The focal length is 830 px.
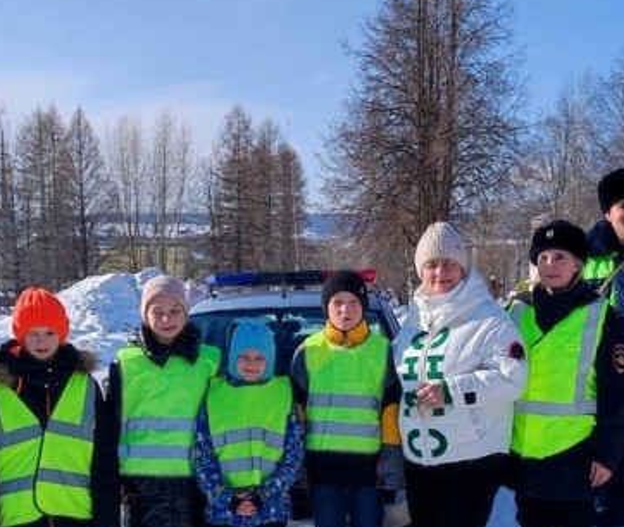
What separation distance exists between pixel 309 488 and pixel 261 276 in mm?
2852

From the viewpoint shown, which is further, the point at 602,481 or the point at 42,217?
the point at 42,217

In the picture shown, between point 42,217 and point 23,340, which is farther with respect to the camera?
point 42,217

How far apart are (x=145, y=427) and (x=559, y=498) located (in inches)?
74.6

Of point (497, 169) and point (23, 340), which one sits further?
point (497, 169)

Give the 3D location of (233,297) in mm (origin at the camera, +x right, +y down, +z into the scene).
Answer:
(-570, 246, 6052)

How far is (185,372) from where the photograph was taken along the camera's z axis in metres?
3.87

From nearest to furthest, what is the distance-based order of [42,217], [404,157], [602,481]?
[602,481] < [404,157] < [42,217]

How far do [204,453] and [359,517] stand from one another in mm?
776

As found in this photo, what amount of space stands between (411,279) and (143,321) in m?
20.3

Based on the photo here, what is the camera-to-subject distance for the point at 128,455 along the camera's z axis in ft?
12.5

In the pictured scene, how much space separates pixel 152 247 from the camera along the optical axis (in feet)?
164

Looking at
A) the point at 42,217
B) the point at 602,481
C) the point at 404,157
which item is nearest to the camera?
the point at 602,481

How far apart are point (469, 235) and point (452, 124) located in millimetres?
3498

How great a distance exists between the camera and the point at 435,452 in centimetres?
361

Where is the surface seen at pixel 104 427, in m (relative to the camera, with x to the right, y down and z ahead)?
(-0.94, 0.75, 3.80)

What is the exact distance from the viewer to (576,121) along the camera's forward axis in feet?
157

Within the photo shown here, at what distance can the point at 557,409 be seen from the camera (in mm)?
3618

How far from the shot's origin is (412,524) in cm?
385

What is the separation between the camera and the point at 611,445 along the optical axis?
359 centimetres

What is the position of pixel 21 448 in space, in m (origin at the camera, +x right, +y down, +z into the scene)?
(-1.28, 0.82, 3.69)

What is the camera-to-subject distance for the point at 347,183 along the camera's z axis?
24.7 meters

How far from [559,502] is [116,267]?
156 ft
